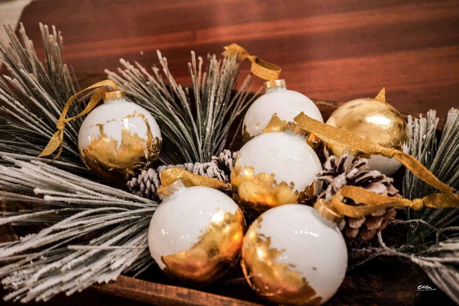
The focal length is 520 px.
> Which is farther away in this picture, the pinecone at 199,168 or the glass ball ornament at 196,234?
the pinecone
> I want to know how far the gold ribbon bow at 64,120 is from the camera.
approx. 0.43 m
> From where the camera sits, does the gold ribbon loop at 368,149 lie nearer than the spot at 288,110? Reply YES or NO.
YES
